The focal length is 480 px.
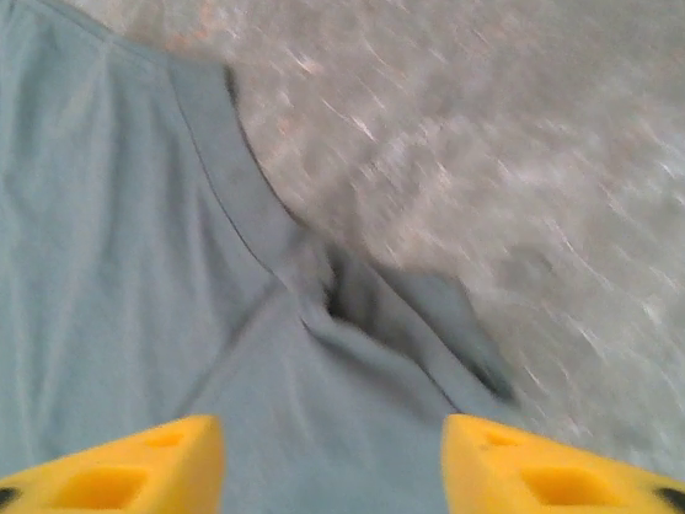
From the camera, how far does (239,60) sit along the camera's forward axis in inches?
8.99

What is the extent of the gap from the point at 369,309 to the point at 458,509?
0.119 m

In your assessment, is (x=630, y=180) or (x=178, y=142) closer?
(x=630, y=180)

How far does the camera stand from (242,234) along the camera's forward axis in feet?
0.739

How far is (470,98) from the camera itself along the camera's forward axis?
0.624 ft

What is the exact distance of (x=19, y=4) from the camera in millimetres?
286

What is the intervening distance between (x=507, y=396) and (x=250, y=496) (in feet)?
0.411

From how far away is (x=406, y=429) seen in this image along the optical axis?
0.195m

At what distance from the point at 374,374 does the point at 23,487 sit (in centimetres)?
14.9

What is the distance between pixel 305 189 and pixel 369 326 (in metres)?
0.066

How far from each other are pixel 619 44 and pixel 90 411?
0.973 ft

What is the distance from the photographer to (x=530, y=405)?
17.9 centimetres

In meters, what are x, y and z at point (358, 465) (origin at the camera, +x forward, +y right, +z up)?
(0.202, 0.007, -0.088)

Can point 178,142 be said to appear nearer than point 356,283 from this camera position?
No

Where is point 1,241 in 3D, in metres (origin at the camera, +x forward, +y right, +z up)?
(0.285, -0.207, 0.009)

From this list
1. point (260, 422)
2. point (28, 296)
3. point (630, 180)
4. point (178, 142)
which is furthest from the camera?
point (28, 296)

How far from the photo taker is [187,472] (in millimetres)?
73

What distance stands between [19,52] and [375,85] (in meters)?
0.231

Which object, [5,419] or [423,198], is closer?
[423,198]

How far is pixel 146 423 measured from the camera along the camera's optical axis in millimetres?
242

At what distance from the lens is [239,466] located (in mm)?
222

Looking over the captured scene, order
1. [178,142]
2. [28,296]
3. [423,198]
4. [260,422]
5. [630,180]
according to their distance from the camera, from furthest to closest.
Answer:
[28,296], [178,142], [260,422], [423,198], [630,180]

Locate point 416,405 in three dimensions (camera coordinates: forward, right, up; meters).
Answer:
(0.194, 0.030, -0.060)
